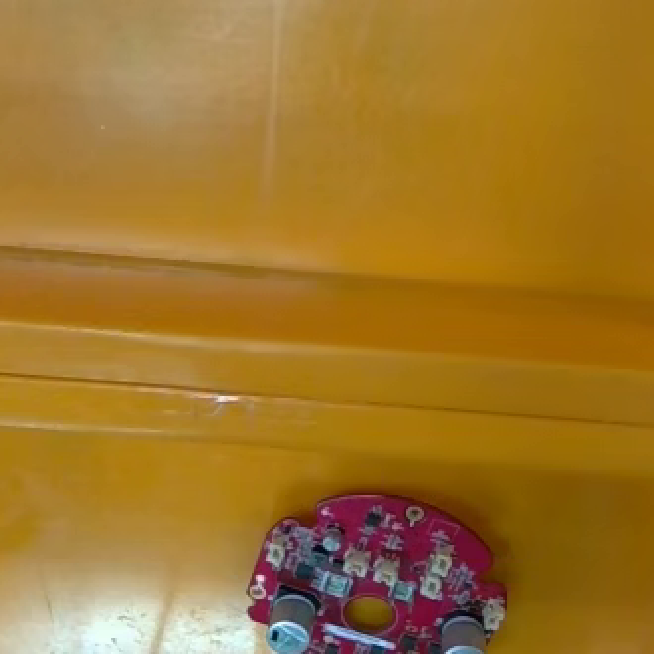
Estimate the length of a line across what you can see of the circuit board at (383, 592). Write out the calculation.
Physical span ≈ 9.1 cm
Endpoints: (258, 561), (503, 622)
Apparent span = √((503 - 258)² + (622 - 561)²) = 252 px
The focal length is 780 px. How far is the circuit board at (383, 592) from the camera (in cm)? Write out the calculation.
Distance = focal length × physical span / apparent span = 780 × 9.1 / 252 = 28.2 cm
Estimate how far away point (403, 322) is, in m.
0.224
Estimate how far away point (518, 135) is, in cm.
24.7
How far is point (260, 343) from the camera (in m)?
0.201
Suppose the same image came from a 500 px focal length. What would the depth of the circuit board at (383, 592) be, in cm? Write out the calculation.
Distance = focal length × physical span / apparent span = 500 × 9.1 / 252 = 18.1 cm
